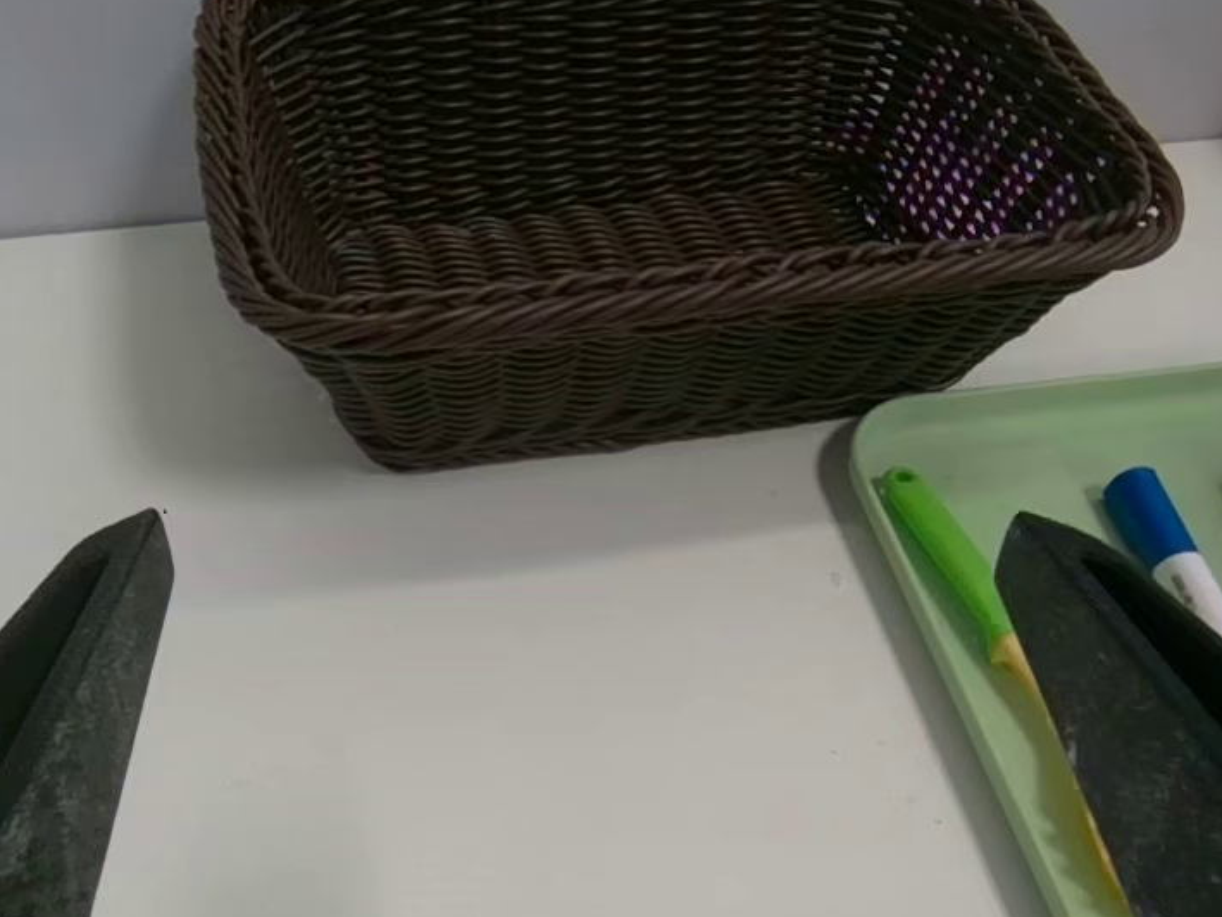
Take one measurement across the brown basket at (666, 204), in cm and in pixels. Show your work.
Actual size ≈ 29.0 cm
Edge pixels: (205, 216), (1183, 216)
Apparent size = 1183 - 205 = 978 px
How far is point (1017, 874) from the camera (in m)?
0.311
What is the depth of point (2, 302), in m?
0.460
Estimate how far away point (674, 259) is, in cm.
45.8
